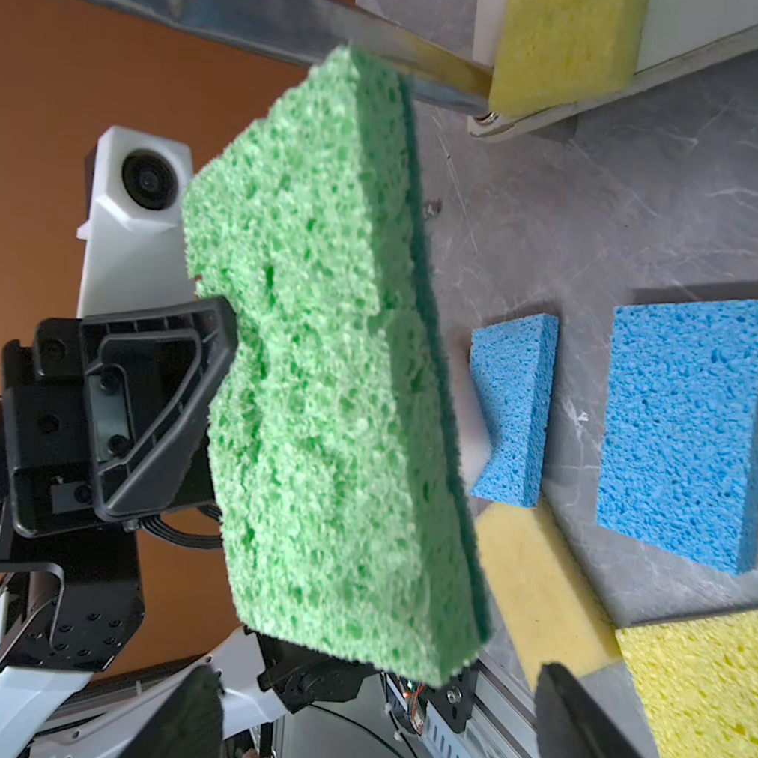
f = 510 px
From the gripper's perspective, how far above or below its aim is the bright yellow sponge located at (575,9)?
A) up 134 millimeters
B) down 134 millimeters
A
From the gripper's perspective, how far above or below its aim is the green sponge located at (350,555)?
up 10 millimeters
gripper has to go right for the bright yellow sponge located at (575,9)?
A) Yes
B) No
A
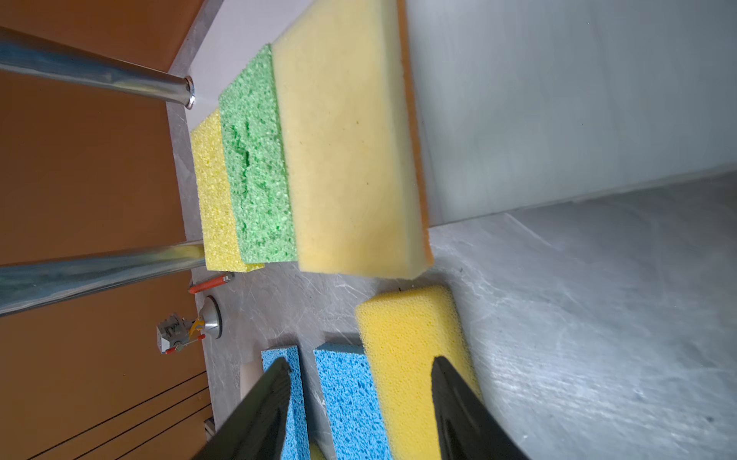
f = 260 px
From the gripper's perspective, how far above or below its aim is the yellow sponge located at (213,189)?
up 14 millimeters
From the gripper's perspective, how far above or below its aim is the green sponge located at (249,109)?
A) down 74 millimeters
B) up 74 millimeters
B
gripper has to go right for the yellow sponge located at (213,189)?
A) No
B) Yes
A
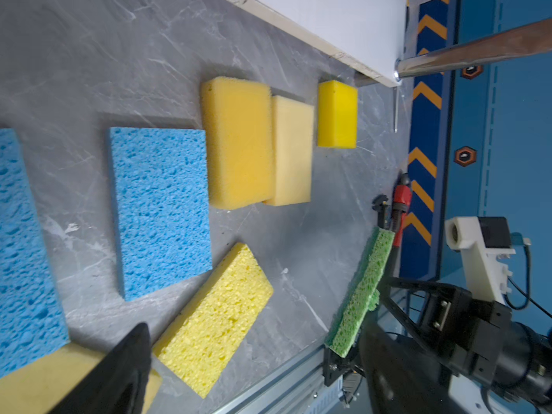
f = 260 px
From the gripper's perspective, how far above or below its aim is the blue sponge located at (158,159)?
up 15 millimeters
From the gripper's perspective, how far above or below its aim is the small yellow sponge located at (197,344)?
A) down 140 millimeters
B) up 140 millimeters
A
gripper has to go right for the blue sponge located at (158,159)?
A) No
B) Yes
A
